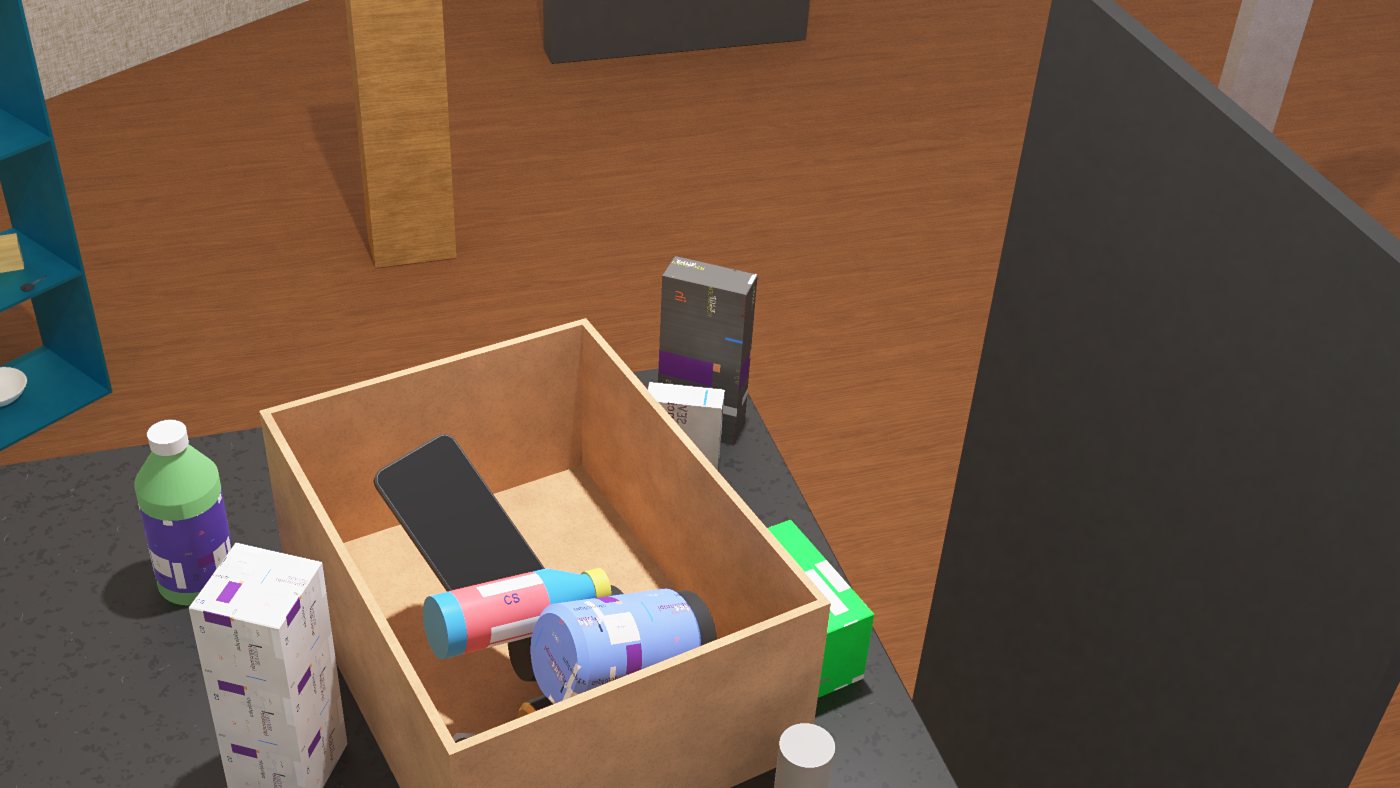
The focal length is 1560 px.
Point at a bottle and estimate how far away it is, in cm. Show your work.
Pixel: (181, 513)
Endpoints: (142, 520), (223, 502)
Span in the image = √((223 − 142)² + (520 − 502)²) = 83 px
True span ≈ 6.6 cm
Depth = focal length × true span ÷ span in the image = 1560 × 6.6 ÷ 83 = 124.0 cm
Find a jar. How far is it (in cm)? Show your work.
Pixel: (614, 638)
Endpoints: (532, 662), (698, 597)
Span in the image = √((698 − 532)² + (662 − 597)²) = 178 px
True span ≈ 13.3 cm
Depth = focal length × true span ÷ span in the image = 1560 × 13.3 ÷ 178 = 116.6 cm
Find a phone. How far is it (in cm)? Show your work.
Pixel: (453, 516)
Endpoints: (408, 453), (495, 579)
Span in the image = √((495 − 408)² + (579 − 453)²) = 153 px
True span ≈ 12.2 cm
Depth = focal length × true span ÷ span in the image = 1560 × 12.2 ÷ 153 = 124.4 cm
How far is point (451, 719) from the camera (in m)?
1.253
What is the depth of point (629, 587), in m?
1.380
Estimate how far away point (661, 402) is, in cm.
145.9
